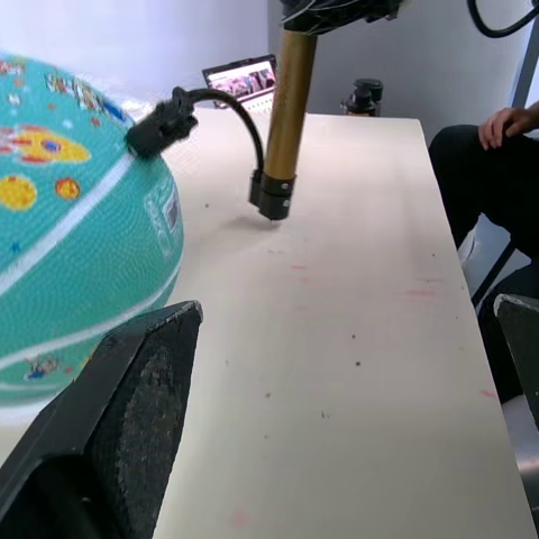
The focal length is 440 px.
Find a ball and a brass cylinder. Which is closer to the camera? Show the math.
Ball: pixel (66, 224), depth: about 17.6 cm
Brass cylinder: pixel (299, 45), depth: about 30.4 cm
Compare the depths: 17.6 < 30.4
Closer: ball
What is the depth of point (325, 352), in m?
0.28
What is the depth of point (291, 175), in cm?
36.6
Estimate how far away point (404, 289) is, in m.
0.34
